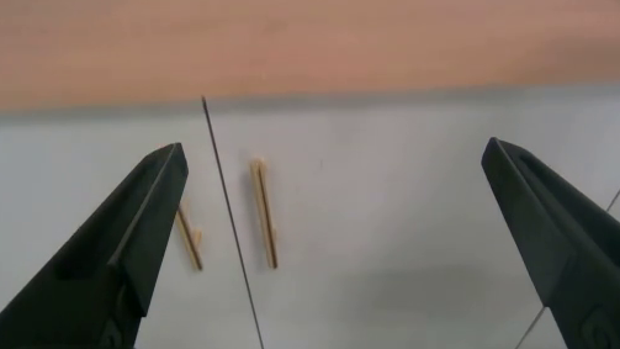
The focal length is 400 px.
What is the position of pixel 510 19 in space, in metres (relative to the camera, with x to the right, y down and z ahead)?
(0.182, -0.141, 0.364)

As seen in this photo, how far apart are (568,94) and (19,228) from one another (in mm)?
503

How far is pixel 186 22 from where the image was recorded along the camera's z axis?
14.74 inches

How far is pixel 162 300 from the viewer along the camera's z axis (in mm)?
494

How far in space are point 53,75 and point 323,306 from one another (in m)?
0.396

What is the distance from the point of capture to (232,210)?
38.5 cm

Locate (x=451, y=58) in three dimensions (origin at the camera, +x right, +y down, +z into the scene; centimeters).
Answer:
(10.6, -8.7, 30.3)

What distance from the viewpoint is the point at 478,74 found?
0.952ft

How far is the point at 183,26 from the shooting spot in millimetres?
366

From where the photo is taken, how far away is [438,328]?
1.924 feet

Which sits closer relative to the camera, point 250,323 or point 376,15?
point 376,15

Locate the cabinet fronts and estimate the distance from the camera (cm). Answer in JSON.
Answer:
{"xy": [407, 218], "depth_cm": 40.7}

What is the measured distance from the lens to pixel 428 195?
15.12 inches

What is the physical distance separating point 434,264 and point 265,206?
0.738ft

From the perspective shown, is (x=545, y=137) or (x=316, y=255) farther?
(x=316, y=255)

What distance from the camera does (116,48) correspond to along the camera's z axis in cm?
33.1

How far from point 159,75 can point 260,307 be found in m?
0.339

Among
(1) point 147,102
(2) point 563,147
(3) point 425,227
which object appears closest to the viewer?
(1) point 147,102
